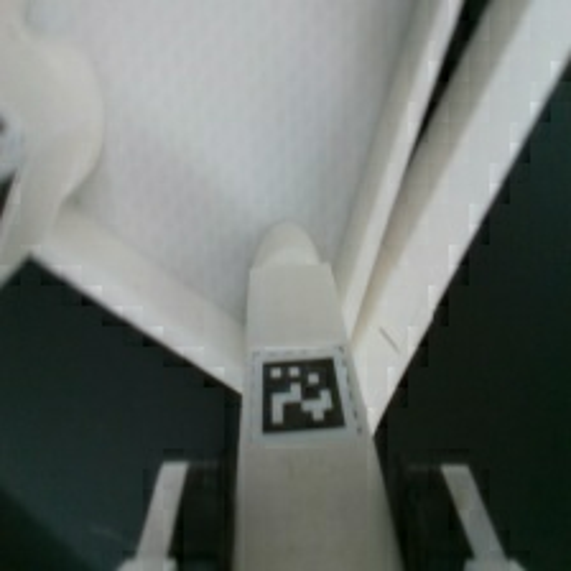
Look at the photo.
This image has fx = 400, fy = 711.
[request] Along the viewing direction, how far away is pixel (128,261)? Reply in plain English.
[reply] Relative to the camera, pixel (128,261) sits at a depth of 17.1 centimeters.
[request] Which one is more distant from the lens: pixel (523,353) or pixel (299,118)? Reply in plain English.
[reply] For pixel (523,353) versus pixel (299,118), the deeper object is pixel (523,353).
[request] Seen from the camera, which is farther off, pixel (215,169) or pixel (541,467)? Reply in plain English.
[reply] Of pixel (215,169) and pixel (541,467), the one farther from the camera is pixel (541,467).
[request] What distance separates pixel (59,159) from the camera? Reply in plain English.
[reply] The range from the camera to pixel (59,159) is 13.1 centimeters.
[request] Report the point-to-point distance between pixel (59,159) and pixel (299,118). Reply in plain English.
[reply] A straight line from pixel (59,159) to pixel (299,118) would be 9.1 centimeters long.
